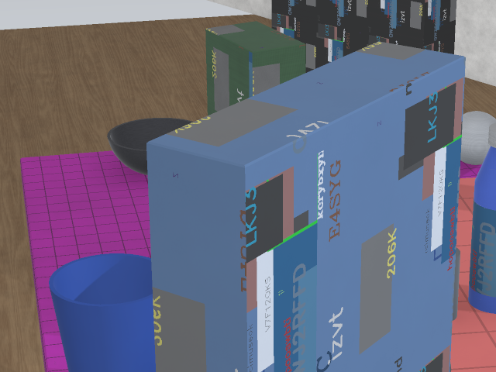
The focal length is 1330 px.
Estimate the distance from the camera to the ball at (x=475, y=136).
A. 1379 millimeters
B. 915 millimeters
=> A.
Checking: how far is pixel (x=198, y=165) from my camera right now?
A. 301 millimeters
B. 556 millimeters
=> B.
Estimate depth: pixel (x=430, y=102).
A. 664 millimeters
B. 307 millimeters
=> A.
How far is pixel (x=191, y=175) from me, looking through this camera?
A. 144 millimeters
B. 561 millimeters
C. 73 millimeters
D. 284 millimeters
=> B.
Please report the distance between the lens and pixel (x=449, y=38).
A. 414 millimeters
B. 234 millimeters
C. 1296 millimeters
D. 732 millimeters
=> C.
How far is pixel (x=431, y=367) away from the ball at (x=475, y=136)?
A. 307 millimeters
B. 1007 millimeters
C. 677 millimeters
D. 456 millimeters
=> C.
